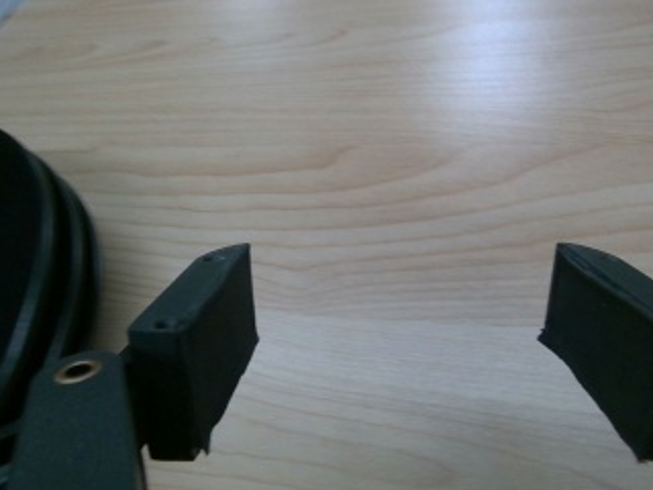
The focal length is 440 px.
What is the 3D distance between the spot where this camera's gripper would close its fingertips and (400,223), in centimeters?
7.4

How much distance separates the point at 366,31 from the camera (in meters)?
0.25

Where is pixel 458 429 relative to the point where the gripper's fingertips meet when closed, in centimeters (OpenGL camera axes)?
(2.3, -5.0, -2.5)

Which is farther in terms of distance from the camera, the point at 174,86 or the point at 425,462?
the point at 174,86

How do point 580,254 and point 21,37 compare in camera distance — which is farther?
point 21,37

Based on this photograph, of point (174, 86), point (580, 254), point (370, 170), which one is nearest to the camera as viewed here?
point (580, 254)

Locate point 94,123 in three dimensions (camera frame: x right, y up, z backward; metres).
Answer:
(-0.127, 0.067, -0.255)

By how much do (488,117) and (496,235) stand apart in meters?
0.07

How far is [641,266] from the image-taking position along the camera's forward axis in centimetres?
15.3

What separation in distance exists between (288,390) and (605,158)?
0.16m

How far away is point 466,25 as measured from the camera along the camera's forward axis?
244 millimetres

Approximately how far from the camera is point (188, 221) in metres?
0.20

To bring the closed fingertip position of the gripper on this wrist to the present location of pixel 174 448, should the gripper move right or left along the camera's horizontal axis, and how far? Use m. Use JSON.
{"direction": "left", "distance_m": 0.043}

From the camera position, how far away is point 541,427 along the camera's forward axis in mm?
132

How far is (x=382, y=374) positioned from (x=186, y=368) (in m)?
0.09

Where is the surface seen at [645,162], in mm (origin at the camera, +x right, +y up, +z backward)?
(136, 35, -176)

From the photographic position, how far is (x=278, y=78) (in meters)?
0.25

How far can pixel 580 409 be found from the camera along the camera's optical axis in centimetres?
13.2

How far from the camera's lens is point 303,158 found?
0.21 metres

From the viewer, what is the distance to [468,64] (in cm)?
22.7

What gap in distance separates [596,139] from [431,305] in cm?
11.0

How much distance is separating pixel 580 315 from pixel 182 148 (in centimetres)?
20.2

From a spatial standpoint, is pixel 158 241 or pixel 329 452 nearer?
pixel 329 452

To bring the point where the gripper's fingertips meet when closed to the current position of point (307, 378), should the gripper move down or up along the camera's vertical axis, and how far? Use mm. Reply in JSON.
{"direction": "down", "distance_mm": 38}

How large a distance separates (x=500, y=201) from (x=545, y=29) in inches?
4.73

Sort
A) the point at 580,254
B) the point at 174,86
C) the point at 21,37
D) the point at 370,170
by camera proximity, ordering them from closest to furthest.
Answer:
the point at 580,254 → the point at 370,170 → the point at 174,86 → the point at 21,37

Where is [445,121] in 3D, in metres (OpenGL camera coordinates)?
(0.058, 0.059, -0.209)
